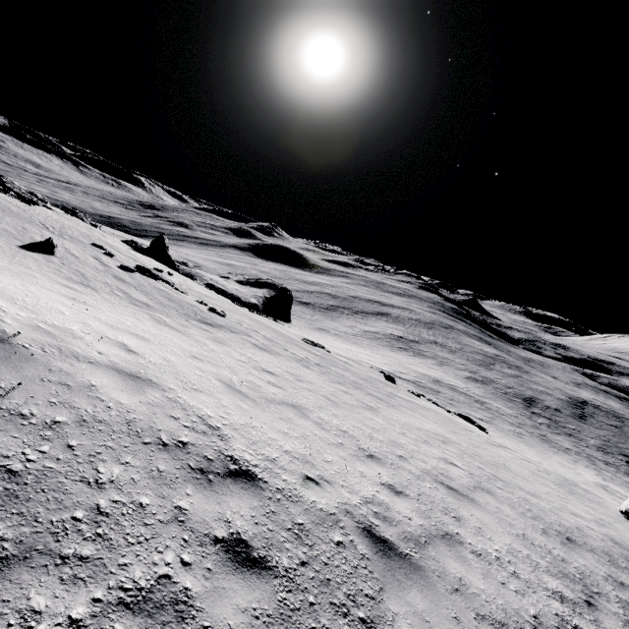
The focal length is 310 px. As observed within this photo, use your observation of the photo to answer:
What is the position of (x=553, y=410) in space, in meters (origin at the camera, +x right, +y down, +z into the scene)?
(34.08, 13.64, 44.78)

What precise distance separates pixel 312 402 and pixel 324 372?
4912 millimetres

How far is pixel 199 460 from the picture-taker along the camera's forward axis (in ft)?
12.9

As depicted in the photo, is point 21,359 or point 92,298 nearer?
point 21,359

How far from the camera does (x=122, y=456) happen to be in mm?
3348

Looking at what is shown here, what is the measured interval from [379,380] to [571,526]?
11.5 m

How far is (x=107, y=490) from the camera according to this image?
294cm

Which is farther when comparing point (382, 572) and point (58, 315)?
point (58, 315)

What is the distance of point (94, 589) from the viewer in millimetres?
2268

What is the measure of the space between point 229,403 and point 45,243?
874 centimetres

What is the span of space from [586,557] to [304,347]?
45.2 feet

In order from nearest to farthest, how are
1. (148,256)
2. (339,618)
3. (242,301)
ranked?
(339,618), (148,256), (242,301)

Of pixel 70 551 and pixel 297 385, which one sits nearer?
pixel 70 551

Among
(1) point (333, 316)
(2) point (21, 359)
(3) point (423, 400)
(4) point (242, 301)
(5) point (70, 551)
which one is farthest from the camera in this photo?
(1) point (333, 316)

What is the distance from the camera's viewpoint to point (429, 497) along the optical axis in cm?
691

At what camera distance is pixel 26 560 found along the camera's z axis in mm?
2186

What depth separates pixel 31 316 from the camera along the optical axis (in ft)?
15.4

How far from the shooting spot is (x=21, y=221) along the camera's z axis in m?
11.8

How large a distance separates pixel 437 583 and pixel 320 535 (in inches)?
80.5

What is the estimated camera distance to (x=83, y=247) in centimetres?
1373

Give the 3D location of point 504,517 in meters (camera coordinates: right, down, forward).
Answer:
(4.70, 5.01, 7.77)

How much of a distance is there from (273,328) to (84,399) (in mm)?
17067

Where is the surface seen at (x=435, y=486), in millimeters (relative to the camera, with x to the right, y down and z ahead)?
(2950, 4169, 7645)
